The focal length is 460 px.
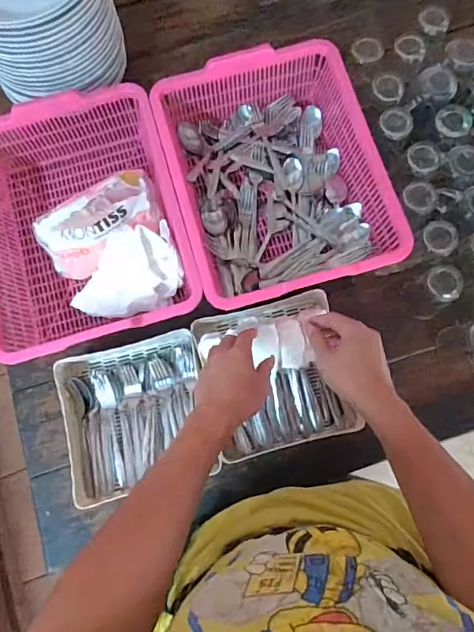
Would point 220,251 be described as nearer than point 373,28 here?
Yes

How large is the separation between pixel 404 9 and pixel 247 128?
1.480 ft

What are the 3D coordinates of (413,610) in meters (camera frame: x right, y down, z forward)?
(0.120, 0.200, 0.316)

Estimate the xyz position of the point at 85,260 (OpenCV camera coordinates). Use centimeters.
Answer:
(-23.5, -8.7, 70.4)

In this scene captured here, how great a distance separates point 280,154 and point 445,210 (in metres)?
0.29

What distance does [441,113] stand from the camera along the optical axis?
0.74 m

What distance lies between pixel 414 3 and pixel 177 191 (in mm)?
666

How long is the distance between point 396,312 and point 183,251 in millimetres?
358

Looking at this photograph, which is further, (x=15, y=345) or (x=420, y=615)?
(x=15, y=345)

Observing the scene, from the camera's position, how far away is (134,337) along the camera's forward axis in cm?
78.1

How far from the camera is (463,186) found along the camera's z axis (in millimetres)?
727

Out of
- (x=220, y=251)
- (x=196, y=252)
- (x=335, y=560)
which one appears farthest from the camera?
(x=220, y=251)

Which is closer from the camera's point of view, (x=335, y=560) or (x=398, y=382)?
(x=335, y=560)

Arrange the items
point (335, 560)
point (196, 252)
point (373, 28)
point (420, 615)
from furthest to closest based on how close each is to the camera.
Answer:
point (373, 28), point (196, 252), point (335, 560), point (420, 615)

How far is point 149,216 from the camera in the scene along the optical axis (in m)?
0.70

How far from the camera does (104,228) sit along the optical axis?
2.203ft

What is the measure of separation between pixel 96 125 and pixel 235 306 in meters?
0.40

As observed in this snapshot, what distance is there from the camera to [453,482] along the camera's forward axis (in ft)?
1.38

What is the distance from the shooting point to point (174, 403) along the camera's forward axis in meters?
0.71

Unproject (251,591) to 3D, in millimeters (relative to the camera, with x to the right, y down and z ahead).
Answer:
(11, 199, 335)

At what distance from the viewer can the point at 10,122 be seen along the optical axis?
0.71 metres

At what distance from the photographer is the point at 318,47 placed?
0.73m

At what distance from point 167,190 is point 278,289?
0.23 metres
